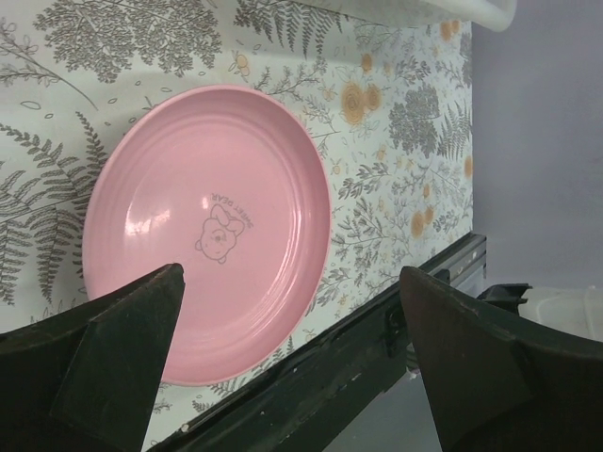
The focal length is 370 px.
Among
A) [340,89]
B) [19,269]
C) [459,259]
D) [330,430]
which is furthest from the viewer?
[459,259]

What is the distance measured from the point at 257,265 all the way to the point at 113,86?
158mm

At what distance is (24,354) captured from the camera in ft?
0.21

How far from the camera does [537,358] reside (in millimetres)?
66

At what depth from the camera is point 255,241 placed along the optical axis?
289 mm

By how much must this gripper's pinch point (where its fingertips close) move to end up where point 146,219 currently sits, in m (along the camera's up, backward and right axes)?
(0.024, -0.077, -0.089)

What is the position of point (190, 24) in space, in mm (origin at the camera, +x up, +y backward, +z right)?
(145, -260, -73)

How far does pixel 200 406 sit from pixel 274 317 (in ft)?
0.30

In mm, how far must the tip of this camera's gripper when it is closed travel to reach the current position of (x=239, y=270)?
138

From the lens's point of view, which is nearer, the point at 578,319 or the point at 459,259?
the point at 578,319

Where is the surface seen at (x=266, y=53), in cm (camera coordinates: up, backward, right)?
(14.9, -31.1, -2.4)

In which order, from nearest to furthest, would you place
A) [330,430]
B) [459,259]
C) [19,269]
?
[19,269]
[330,430]
[459,259]

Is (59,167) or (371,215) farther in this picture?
(371,215)

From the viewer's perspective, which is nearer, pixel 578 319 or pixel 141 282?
pixel 141 282

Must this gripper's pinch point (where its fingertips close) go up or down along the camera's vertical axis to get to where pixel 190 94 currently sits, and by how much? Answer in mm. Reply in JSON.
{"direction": "up", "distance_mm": 93}

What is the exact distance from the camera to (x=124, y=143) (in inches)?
7.20

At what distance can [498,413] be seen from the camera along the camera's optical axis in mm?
78

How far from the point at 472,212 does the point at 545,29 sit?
1.049 ft

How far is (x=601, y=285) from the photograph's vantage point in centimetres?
64.6

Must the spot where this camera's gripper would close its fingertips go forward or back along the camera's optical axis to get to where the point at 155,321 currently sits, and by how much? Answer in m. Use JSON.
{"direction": "back", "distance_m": 0.028}

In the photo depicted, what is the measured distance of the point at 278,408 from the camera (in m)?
0.36

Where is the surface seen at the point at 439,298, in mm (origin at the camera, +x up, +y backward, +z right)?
(-20, -110, 43)

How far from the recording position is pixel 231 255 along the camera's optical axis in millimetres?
274

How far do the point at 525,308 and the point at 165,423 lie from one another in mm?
409

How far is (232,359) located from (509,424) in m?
0.22

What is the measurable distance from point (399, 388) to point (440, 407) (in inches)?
19.13

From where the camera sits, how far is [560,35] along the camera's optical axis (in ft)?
1.91
